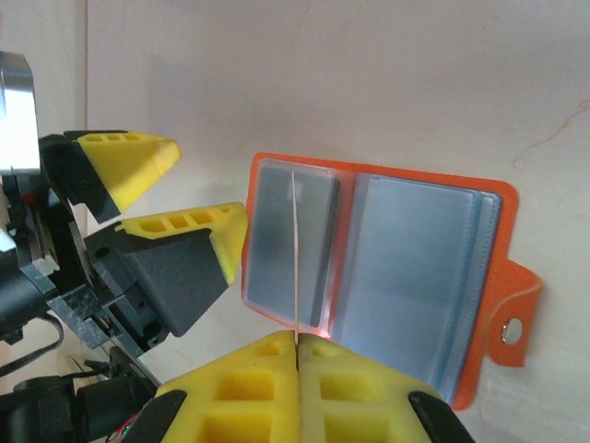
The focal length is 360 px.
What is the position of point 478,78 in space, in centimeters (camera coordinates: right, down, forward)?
(7.8, -6.0, 15.1)

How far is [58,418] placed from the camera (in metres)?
0.37

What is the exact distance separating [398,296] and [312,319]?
0.179ft

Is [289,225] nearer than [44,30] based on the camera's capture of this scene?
Yes

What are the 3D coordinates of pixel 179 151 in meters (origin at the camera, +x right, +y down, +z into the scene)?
(-0.083, -0.051, 0.263)

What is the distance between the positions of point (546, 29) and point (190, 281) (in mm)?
174

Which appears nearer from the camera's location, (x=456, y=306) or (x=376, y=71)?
(x=456, y=306)

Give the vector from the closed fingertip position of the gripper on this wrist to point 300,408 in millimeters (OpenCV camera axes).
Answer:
(0, -2, -34)

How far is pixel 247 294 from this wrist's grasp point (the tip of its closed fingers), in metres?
0.15

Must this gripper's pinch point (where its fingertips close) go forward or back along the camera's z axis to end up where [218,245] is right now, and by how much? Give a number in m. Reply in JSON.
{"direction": "forward", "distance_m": 0.071}

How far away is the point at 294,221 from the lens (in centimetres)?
19.7

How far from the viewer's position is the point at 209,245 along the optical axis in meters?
0.16

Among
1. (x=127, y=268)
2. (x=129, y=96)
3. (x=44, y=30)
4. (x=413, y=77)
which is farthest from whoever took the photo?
(x=44, y=30)

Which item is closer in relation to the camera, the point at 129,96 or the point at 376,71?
the point at 376,71

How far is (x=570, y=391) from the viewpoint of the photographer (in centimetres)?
13.0

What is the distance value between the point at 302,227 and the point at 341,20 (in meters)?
0.12

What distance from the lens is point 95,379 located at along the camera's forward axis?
570mm

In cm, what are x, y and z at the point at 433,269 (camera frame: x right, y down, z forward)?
(6.2, 2.1, 15.8)

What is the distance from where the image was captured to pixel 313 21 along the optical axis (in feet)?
0.73

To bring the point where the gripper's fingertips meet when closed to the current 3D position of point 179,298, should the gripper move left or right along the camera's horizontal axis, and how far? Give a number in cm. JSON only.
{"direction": "left", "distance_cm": 5.3}

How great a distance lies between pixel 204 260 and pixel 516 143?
139 millimetres

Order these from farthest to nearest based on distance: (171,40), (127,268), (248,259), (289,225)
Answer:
(171,40)
(248,259)
(289,225)
(127,268)

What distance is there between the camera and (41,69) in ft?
2.03

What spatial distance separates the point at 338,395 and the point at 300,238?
0.438 feet

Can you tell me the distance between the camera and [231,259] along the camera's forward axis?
0.574ft

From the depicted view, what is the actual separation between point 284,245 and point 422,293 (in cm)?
8.3

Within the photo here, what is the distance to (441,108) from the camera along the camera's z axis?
0.537 feet
